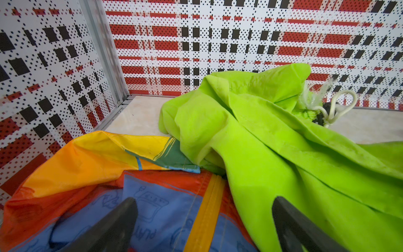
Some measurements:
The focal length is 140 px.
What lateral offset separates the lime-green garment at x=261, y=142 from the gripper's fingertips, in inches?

right: 2.6 in

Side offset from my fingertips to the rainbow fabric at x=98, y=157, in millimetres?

left: 116 mm

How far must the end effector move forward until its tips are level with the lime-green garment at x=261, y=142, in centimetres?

around 6.8 cm

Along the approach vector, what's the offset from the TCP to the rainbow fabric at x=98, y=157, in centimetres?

around 6.6 cm

